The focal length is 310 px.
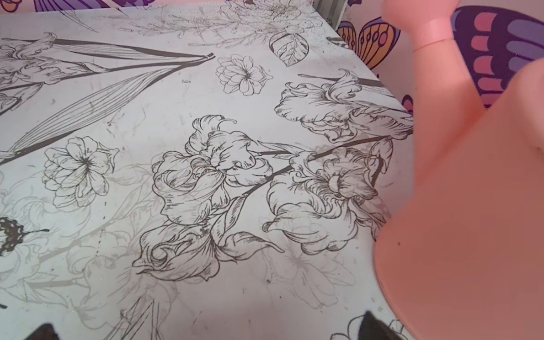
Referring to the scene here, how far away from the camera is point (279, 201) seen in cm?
22.9

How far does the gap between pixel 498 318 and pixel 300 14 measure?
0.36 meters

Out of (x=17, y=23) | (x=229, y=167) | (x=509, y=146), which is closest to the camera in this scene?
(x=509, y=146)

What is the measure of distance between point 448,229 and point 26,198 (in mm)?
247

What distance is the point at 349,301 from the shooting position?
19.6 cm

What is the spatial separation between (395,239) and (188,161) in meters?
0.15

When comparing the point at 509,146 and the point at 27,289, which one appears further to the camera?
the point at 27,289

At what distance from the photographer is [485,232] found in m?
0.14

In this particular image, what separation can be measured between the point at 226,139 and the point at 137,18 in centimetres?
21.2

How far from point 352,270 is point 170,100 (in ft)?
0.64

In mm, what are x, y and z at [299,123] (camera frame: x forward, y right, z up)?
(285, 21, 39)

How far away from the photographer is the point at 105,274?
16.8 cm

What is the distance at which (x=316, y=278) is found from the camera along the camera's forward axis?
20.0 cm

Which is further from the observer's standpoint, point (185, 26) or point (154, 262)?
point (185, 26)

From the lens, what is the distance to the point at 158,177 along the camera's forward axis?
8.60 inches

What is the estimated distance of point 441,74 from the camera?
0.620ft

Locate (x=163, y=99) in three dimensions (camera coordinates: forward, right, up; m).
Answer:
(0.270, -0.101, 0.061)

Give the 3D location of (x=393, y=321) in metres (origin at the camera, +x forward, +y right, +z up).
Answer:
(0.195, 0.066, -0.080)

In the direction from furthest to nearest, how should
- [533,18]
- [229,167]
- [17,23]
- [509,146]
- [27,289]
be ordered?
[17,23], [533,18], [229,167], [27,289], [509,146]

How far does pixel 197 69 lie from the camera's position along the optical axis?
1.005ft

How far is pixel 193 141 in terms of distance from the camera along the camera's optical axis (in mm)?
246

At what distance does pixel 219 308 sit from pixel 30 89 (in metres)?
0.25
